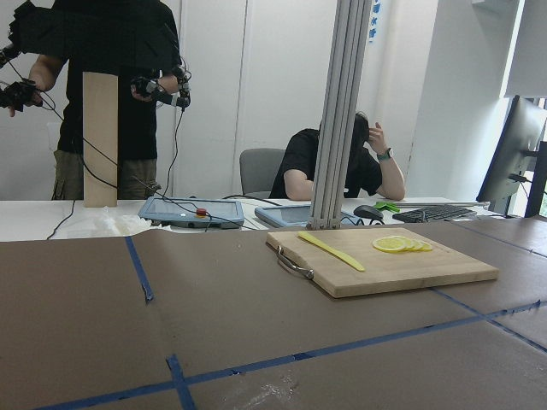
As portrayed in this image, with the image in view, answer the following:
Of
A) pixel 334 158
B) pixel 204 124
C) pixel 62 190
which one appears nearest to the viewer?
pixel 334 158

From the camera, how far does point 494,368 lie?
1.354 feet

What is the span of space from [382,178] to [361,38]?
108.3 cm

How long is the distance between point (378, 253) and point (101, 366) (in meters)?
0.475

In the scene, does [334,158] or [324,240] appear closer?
[324,240]

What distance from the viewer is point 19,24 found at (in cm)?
104.2

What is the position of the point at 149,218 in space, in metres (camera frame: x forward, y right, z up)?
(1.086, -0.339, -0.030)

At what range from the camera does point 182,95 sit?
4.238 feet

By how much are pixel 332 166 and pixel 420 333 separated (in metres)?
0.416

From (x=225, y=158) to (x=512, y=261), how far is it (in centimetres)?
220.2

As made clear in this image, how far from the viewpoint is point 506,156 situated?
3.962 ft

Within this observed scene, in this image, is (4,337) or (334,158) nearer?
(4,337)

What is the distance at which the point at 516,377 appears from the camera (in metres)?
0.402

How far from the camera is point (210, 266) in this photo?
0.602 metres

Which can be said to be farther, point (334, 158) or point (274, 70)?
point (274, 70)

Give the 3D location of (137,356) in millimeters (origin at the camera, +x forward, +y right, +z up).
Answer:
(375, -129, -141)

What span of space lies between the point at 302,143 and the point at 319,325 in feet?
4.311

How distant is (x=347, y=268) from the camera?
0.599 m

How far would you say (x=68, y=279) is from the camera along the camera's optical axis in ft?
1.683

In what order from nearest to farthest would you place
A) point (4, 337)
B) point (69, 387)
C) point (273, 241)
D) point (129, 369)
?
point (69, 387)
point (129, 369)
point (4, 337)
point (273, 241)

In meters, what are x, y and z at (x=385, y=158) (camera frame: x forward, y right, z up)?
(1.702, 0.475, 0.210)

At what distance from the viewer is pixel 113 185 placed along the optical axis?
1233 millimetres

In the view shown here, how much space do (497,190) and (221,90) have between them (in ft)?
6.134
